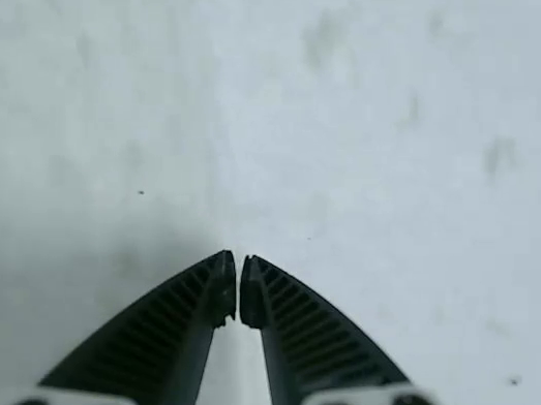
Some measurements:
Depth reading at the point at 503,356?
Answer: 16.8 centimeters
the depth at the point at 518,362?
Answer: 17.0 centimeters
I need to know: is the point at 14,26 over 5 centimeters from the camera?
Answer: Yes
